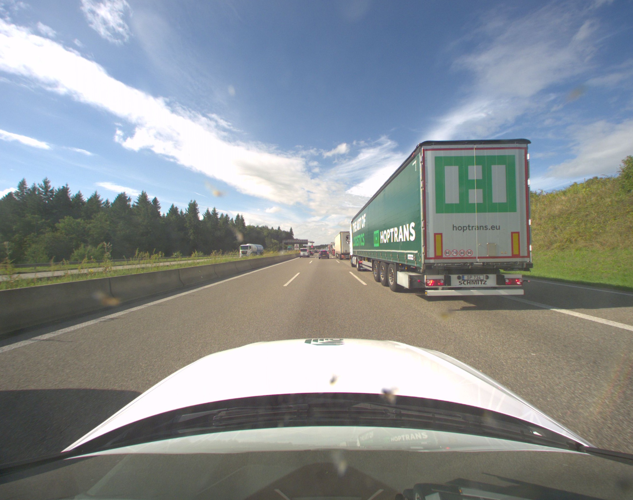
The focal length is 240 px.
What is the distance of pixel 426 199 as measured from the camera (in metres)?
5.54

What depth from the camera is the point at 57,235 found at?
5824 centimetres

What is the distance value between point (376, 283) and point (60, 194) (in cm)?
11548

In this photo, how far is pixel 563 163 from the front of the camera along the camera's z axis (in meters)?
5.09

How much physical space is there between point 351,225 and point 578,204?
18.0 metres

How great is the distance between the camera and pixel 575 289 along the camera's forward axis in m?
8.12

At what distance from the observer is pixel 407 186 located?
20.0 ft

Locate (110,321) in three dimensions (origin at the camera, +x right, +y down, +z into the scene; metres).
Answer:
(-4.95, 1.68, 5.57)

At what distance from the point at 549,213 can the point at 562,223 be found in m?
1.86

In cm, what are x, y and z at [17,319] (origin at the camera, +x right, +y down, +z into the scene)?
(-655, 151, 511)

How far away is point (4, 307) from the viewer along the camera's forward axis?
4.96m

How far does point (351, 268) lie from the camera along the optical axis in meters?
19.2

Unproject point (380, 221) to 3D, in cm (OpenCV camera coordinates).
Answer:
(243, -108, 969)

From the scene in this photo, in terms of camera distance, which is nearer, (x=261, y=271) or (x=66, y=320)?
(x=66, y=320)

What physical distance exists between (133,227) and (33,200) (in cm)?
3543

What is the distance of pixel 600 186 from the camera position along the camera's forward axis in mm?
19652

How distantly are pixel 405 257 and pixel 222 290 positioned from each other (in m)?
7.10

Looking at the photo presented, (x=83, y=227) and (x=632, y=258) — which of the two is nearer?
(x=632, y=258)

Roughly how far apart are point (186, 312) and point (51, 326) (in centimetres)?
272

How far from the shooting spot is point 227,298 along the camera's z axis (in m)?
7.77

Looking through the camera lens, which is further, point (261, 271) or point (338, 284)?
point (261, 271)

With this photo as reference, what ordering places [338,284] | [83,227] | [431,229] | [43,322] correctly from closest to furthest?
1. [431,229]
2. [43,322]
3. [338,284]
4. [83,227]

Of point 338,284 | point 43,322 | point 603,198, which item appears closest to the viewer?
point 43,322
